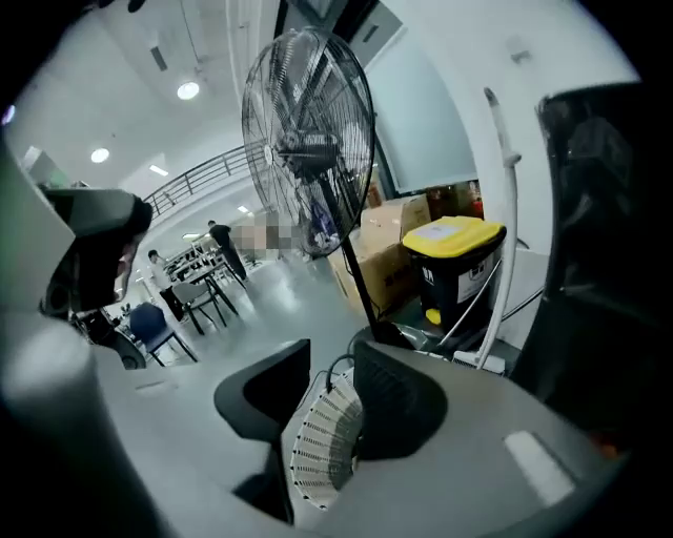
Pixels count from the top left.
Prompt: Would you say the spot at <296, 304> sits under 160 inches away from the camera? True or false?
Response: True.

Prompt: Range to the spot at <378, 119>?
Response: 1112 millimeters.

